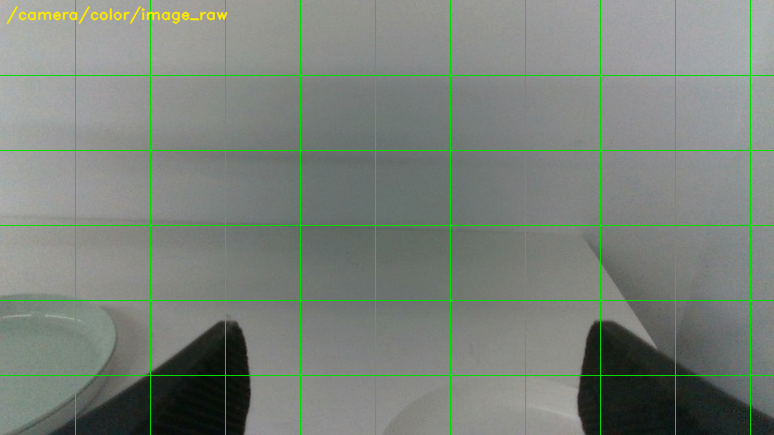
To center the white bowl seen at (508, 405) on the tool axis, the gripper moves 75 millimeters to the right and 180 millimeters down.
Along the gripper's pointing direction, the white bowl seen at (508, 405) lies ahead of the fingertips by 207 millimeters.
